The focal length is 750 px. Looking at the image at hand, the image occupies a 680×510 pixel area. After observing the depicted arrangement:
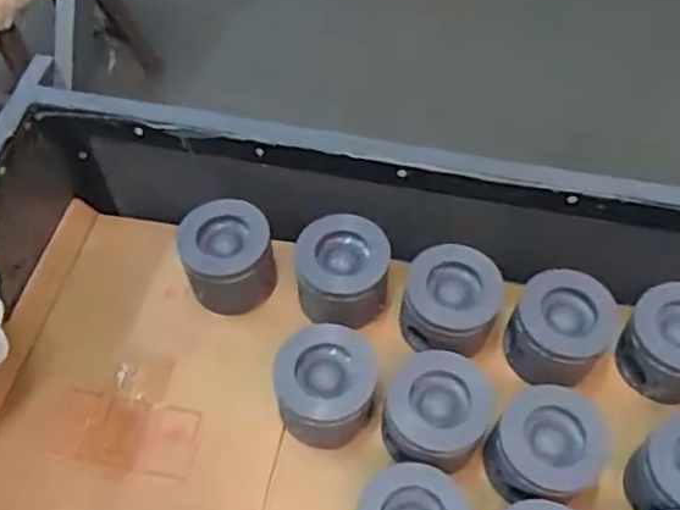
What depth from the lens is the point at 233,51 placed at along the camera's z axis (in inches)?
80.06

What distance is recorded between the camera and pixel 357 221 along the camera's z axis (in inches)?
28.61

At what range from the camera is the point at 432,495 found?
1.923 ft

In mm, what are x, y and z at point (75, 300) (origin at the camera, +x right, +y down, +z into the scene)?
(-271, 47, 767)

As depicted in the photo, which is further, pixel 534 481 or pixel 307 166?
pixel 307 166

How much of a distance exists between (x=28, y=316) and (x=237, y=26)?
1411mm

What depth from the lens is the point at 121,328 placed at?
2.476 ft

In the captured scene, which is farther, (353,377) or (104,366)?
(104,366)

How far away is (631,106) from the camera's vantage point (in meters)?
1.800

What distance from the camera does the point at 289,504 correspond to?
0.656 metres

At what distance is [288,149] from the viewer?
2.283 feet

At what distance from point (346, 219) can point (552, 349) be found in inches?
8.93

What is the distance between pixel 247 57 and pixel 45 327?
1.413m

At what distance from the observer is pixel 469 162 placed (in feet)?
2.185

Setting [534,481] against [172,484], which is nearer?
[534,481]

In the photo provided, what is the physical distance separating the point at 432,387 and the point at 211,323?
244 mm

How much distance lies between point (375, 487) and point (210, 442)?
0.604 ft

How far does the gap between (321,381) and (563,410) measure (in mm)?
207

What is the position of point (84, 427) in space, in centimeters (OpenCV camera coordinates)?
(-23.8, 16.1, 69.7)

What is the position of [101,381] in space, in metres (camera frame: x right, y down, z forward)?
(-0.229, 0.122, 0.720)

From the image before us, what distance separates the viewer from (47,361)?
0.736 metres

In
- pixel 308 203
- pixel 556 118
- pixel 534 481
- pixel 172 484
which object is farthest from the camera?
pixel 556 118

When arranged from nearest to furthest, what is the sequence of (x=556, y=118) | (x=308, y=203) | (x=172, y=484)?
(x=172, y=484)
(x=308, y=203)
(x=556, y=118)
